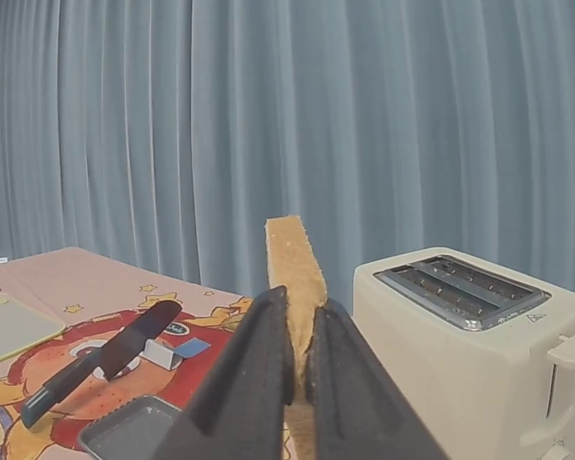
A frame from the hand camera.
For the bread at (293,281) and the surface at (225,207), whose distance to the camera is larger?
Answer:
the surface at (225,207)
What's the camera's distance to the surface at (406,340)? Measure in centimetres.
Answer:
about 30.5 centimetres
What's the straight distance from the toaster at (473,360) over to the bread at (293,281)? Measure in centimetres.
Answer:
about 19.9 centimetres
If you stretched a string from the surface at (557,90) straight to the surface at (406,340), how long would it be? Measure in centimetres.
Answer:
about 82.9 centimetres
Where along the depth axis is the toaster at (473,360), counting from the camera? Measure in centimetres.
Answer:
about 23.8 centimetres
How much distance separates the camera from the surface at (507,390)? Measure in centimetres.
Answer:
about 21.4 centimetres
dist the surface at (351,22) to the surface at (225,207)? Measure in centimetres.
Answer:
about 78.6 centimetres
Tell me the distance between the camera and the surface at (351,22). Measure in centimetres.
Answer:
about 92.8 centimetres
